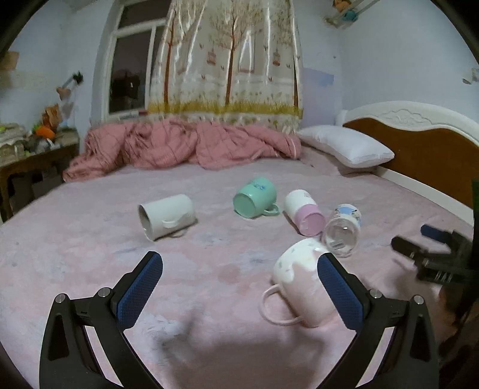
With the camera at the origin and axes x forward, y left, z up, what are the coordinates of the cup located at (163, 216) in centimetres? (33.5, 14.5, -3.3)
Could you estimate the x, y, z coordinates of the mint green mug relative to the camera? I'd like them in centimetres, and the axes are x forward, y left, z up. (43.9, -3.9, 0.2)
